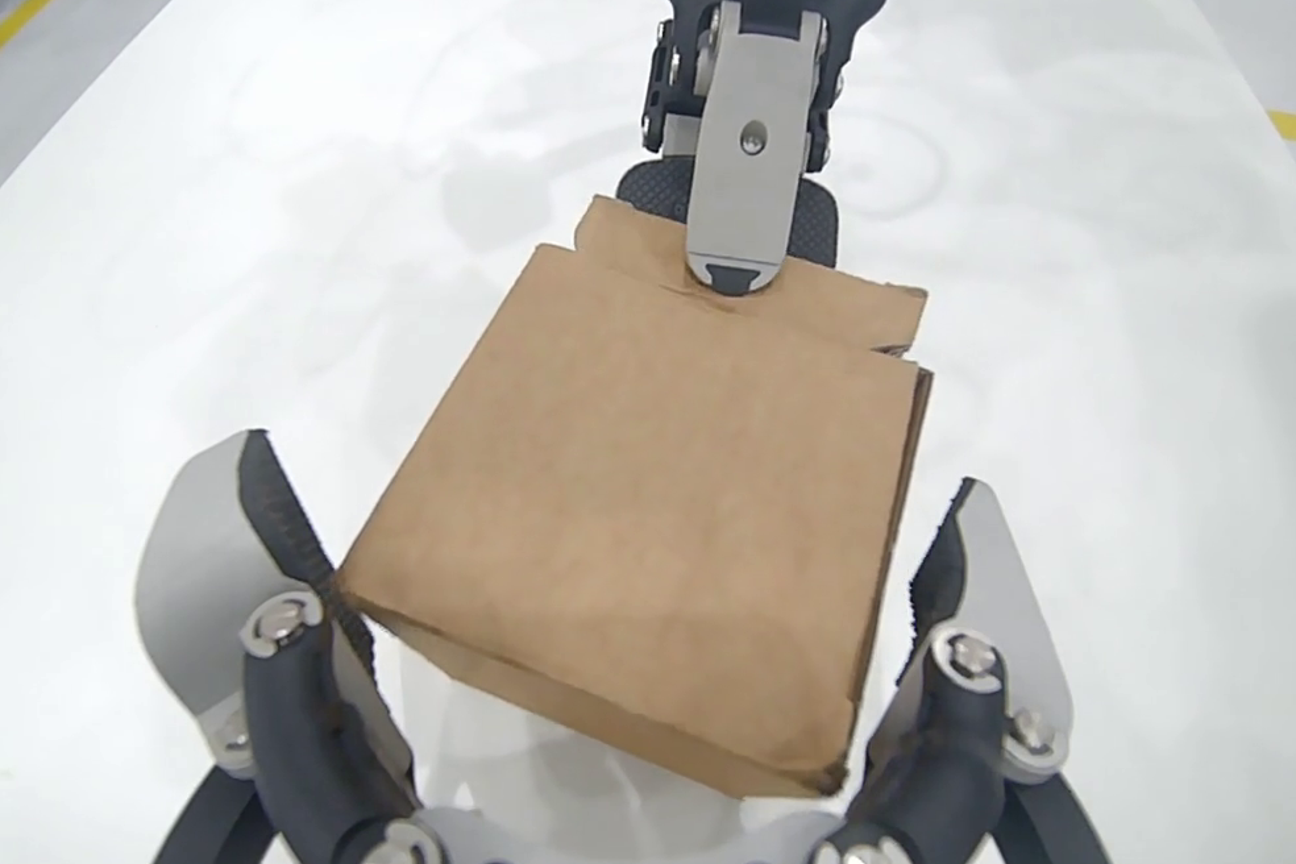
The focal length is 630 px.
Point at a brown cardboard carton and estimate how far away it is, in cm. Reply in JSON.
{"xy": [639, 520], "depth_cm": 10.4}
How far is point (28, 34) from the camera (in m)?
1.463
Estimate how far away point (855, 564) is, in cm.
10.3
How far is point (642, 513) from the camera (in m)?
0.105
